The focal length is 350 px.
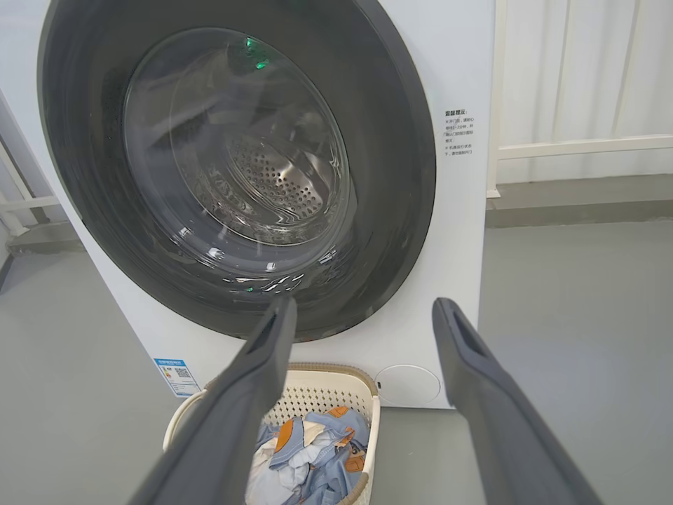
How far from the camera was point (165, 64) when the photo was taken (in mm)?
399

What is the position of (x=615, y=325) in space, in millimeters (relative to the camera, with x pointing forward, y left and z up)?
(690, -580, -153)

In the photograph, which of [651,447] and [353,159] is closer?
[353,159]

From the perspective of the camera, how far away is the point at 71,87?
0.389 m

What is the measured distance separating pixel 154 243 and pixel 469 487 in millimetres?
558

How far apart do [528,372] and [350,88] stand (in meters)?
0.594

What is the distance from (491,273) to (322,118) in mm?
707

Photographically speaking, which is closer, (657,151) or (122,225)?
(122,225)

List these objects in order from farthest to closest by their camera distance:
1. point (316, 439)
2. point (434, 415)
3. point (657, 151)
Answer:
1. point (657, 151)
2. point (434, 415)
3. point (316, 439)

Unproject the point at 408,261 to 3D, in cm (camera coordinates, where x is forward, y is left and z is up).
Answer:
(38.6, -8.0, -1.0)

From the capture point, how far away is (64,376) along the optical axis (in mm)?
833

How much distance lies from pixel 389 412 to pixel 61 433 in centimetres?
64.2

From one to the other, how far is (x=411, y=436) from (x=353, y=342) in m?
0.191

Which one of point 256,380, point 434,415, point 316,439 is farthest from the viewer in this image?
point 434,415

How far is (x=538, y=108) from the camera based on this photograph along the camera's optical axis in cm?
104.9

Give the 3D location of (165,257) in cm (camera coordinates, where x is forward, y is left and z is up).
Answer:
(49.4, 23.8, -0.7)

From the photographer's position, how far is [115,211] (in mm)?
470

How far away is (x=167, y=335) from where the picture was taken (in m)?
0.607

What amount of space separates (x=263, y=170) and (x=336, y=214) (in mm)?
117

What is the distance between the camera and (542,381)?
0.608 meters

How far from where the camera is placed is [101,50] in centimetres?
36.8

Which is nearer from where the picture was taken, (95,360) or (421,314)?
(421,314)

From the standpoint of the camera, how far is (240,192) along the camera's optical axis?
49.6 centimetres
